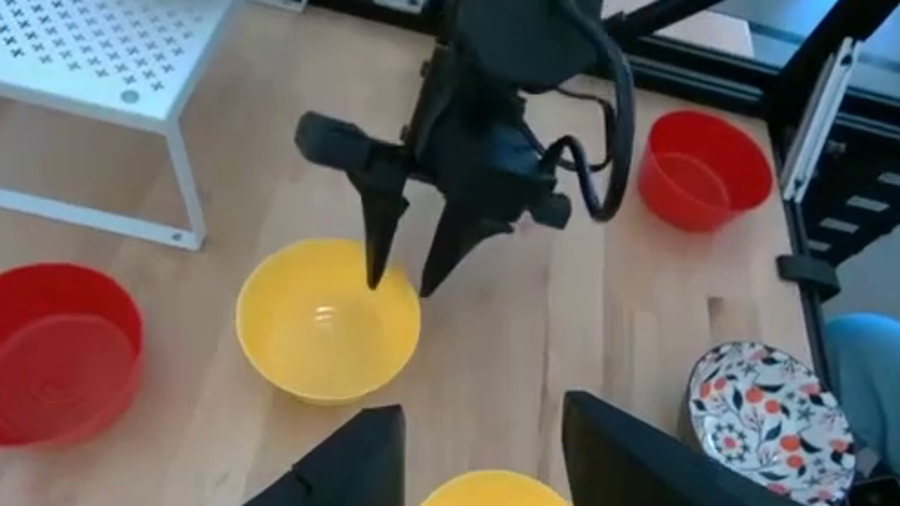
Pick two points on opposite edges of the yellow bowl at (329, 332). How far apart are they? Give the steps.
Actual size ≈ 11.6 cm
Edges: (253, 272), (401, 368)
Size in pixels = √((401 − 253)² + (368 − 272)²) = 176 px
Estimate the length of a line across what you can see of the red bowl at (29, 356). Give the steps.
Actual size ≈ 11.1 cm
Edges: (30, 265), (30, 445)
Size in pixels = 445 − 265 = 180 px
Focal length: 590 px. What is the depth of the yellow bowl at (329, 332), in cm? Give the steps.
Depth = focal length × actual size ÷ size in pixels = 590 × 11.6 ÷ 176 = 38.9 cm
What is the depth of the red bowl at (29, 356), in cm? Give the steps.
Depth = focal length × actual size ÷ size in pixels = 590 × 11.1 ÷ 180 = 36.4 cm
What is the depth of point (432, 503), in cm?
34.8
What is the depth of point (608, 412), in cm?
9.5
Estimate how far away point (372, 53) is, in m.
0.585
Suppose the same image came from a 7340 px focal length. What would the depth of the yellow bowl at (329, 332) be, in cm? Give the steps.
Depth = focal length × actual size ÷ size in pixels = 7340 × 11.6 ÷ 176 = 483.8 cm
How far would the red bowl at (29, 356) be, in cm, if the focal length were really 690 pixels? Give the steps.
Depth = focal length × actual size ÷ size in pixels = 690 × 11.1 ÷ 180 = 42.5 cm
